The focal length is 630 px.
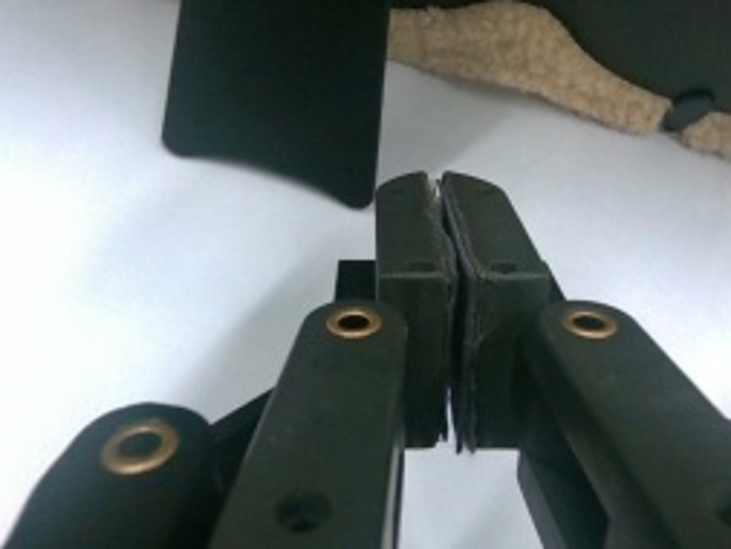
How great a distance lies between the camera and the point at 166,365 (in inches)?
5.37

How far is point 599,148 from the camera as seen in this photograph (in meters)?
0.18

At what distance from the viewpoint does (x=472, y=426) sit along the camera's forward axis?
9.1 cm

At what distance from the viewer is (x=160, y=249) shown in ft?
0.49

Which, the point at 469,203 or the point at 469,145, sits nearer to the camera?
the point at 469,203

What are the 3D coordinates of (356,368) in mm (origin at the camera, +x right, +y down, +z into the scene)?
(-1, 11, 71)

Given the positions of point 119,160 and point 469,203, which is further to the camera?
point 119,160

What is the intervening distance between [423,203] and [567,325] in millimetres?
37

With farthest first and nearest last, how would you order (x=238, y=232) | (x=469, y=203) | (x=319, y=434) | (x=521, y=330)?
(x=238, y=232)
(x=469, y=203)
(x=521, y=330)
(x=319, y=434)

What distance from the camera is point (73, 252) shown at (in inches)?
5.77

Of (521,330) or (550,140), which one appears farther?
(550,140)

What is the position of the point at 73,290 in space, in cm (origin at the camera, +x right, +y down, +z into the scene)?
(-6.5, 0.3, 14.2)

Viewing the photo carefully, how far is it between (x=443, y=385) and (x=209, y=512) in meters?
0.04

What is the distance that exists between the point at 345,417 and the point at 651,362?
35 mm

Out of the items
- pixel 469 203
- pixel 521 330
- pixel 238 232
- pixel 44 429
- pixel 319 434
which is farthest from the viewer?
pixel 238 232

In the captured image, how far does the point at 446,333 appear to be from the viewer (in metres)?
0.09

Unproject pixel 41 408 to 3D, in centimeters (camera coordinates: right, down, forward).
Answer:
(-6.6, 2.7, 13.1)

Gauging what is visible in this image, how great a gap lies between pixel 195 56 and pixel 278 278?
0.06 meters

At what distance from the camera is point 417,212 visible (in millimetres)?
102

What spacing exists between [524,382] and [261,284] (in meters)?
0.08

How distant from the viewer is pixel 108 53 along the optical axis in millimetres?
172

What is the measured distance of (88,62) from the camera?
6.70 inches

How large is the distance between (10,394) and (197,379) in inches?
1.47
